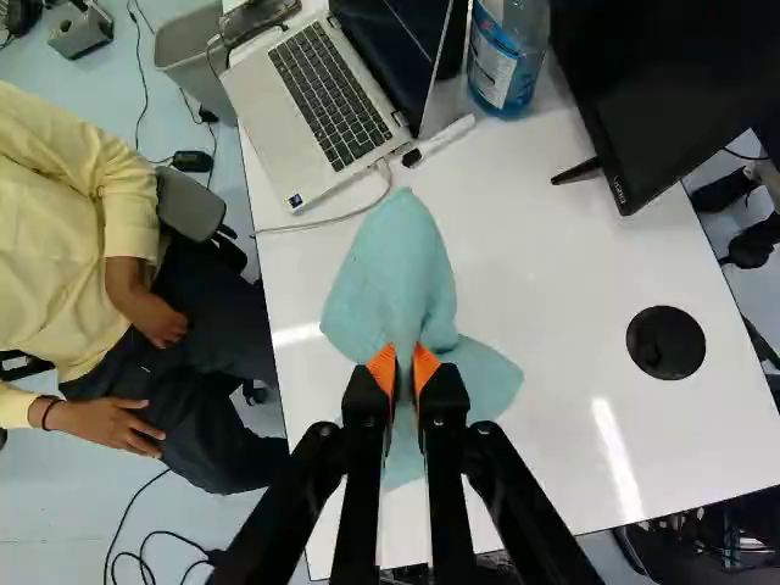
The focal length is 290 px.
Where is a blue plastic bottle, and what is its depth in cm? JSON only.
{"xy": [510, 29], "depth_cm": 31.0}
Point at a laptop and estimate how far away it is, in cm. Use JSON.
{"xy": [332, 96], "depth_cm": 45.3}
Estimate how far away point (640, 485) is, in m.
0.324
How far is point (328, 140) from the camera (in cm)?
44.0
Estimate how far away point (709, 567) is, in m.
0.758
